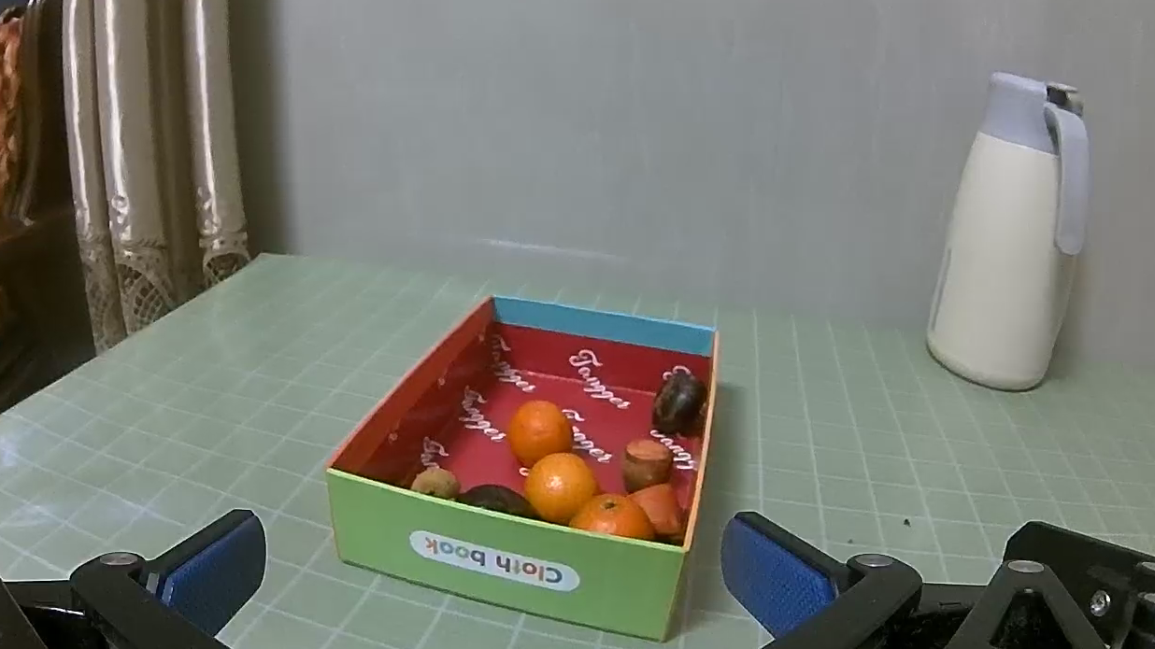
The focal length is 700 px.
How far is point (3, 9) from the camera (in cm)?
73.0
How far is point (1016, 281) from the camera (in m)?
0.45
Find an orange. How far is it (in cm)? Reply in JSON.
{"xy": [540, 430], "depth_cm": 39.6}
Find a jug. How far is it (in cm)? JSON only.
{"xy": [1018, 224], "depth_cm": 43.9}
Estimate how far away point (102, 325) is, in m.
0.75
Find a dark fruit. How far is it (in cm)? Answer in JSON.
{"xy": [680, 402], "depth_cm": 43.1}
